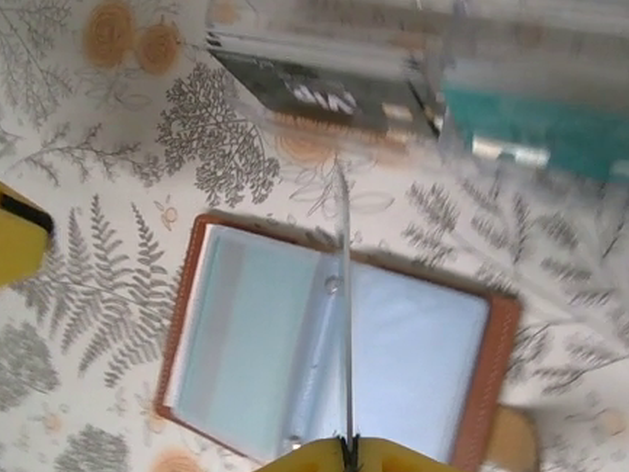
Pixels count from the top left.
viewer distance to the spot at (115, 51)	13 inches.
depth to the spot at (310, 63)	8 inches.
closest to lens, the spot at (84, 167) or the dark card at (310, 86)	The dark card at (310, 86).
